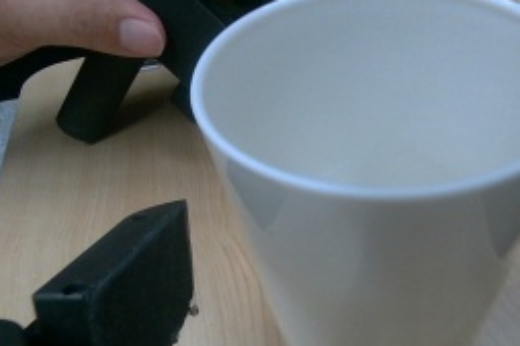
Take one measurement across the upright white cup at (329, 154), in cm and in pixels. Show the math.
Real size ≈ 7.1 cm
Edges: (191, 86), (514, 245)
Apparent size = √((514 − 191)² + (245 − 86)²) = 360 px
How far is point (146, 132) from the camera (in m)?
0.246
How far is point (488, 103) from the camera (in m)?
0.114
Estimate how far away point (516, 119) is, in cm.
10.8
